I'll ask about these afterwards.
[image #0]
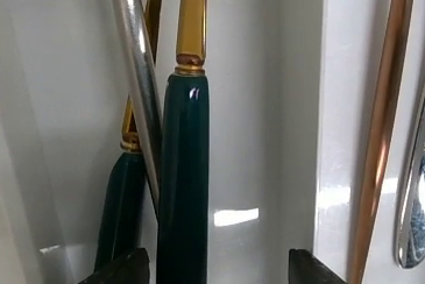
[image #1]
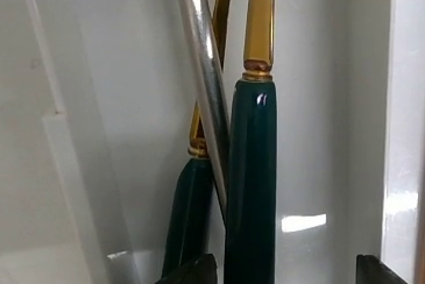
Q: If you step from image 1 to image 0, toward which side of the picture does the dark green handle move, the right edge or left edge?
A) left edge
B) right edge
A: A
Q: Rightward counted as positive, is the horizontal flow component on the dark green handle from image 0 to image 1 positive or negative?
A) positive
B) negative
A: A
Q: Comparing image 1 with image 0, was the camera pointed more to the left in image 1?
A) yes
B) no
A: A
